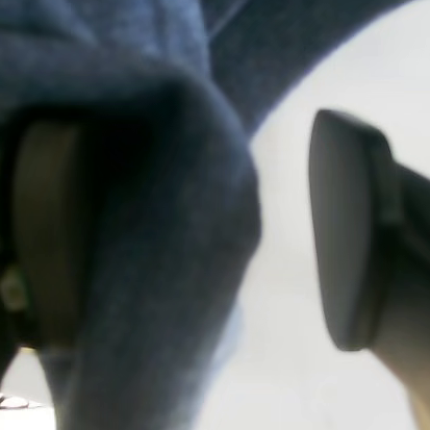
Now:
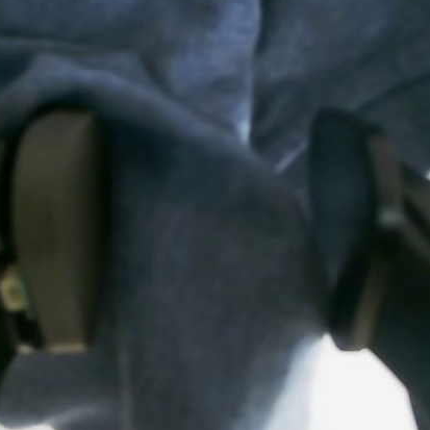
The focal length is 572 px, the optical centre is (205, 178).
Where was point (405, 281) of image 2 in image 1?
on the gripper
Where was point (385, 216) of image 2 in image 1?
on the gripper
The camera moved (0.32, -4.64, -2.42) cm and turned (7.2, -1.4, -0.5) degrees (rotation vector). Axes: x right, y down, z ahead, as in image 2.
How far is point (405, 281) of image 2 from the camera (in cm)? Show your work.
Match in image 1: it moves with the camera, so can't triangulate
Estimated depth ~ 8.2 cm
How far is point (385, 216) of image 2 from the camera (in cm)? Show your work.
Match in image 1: it moves with the camera, so can't triangulate
Estimated depth ~ 8.1 cm
